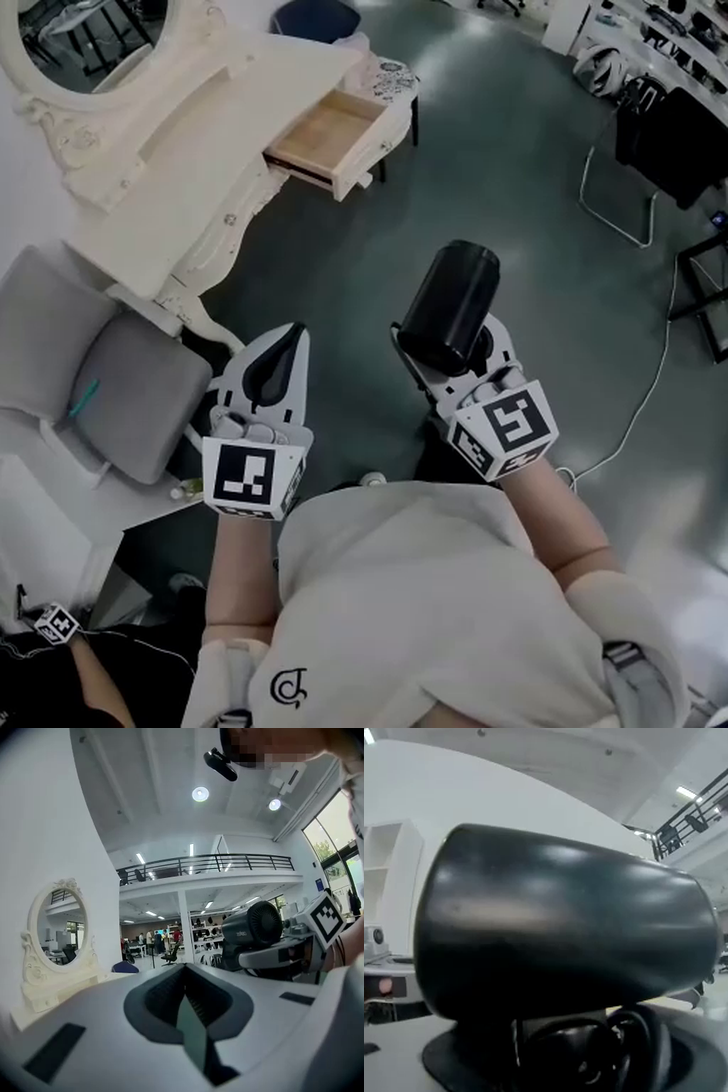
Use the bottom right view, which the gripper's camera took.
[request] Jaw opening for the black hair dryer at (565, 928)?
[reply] 7.4cm
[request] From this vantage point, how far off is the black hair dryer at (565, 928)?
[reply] 6.1cm
